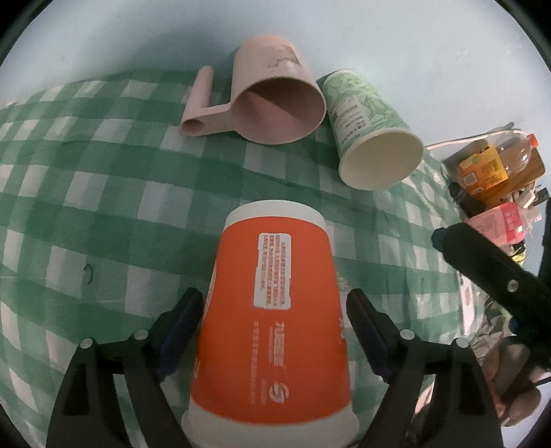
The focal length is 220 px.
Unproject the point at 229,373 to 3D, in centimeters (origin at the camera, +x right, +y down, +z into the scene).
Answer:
(-1.6, 5.1, 6.0)

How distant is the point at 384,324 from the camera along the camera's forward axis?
0.255ft

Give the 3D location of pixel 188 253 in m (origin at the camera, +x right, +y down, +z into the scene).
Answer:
(-0.056, 0.018, 0.129)

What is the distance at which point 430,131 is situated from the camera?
0.295 metres

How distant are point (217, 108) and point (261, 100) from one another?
0.052 metres

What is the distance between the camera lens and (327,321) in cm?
7.6

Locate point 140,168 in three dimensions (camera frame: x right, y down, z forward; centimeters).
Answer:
(-9.9, -4.1, 13.2)

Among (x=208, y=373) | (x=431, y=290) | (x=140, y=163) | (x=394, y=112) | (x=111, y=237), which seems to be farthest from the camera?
(x=431, y=290)

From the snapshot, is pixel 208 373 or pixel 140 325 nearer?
pixel 208 373

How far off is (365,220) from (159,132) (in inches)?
7.98

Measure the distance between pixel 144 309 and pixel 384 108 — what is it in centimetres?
23.8

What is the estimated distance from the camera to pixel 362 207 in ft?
0.664

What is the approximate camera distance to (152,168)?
0.136 metres

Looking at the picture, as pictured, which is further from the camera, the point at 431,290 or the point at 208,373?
the point at 431,290

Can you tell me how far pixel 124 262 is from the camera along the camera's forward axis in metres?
0.110

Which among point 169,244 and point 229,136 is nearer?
point 169,244

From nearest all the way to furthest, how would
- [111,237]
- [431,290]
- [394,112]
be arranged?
[111,237], [394,112], [431,290]

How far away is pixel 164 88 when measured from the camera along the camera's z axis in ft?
0.531

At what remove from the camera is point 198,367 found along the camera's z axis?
68 millimetres

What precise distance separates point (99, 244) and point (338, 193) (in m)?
0.200

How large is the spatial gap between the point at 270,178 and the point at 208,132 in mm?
64

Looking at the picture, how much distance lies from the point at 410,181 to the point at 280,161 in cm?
21.0

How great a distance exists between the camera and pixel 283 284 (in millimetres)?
78
